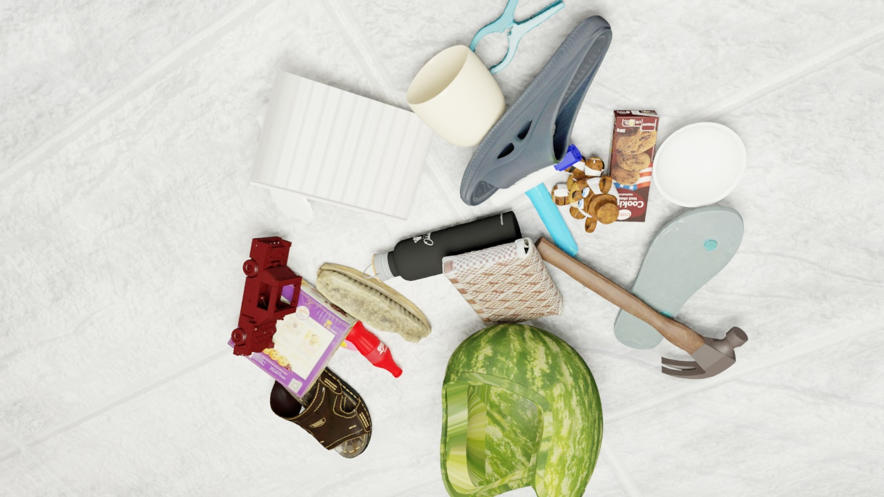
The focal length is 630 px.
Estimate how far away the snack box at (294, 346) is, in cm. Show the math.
Opposite edges: (327, 300), (273, 378)
True size ≈ 14.4 cm
Apparent size = √((327 − 273)² + (378 − 300)²) = 95 px
Distance from the camera = focal length × true size / apparent size = 630 × 14.4 / 95 = 95.5 cm
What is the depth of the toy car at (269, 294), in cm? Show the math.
Opposite edges: (278, 236), (259, 352)
True size ≈ 16.6 cm
Apparent size = √((278 − 259)² + (352 − 236)²) = 118 px
Distance from the camera = focal length × true size / apparent size = 630 × 16.6 / 118 = 88.6 cm
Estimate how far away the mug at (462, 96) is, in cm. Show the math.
Opposite edges: (425, 64), (492, 127)
True size ≈ 11.3 cm
Apparent size = √((492 − 425)² + (127 − 64)²) = 92 px
Distance from the camera = focal length × true size / apparent size = 630 × 11.3 / 92 = 77.4 cm
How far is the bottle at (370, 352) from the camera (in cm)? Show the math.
Opposite edges: (349, 331), (402, 371)
True size ≈ 10.5 cm
Apparent size = √((402 − 349)² + (371 − 331)²) = 66 px
Distance from the camera = focal length × true size / apparent size = 630 × 10.5 / 66 = 100.2 cm
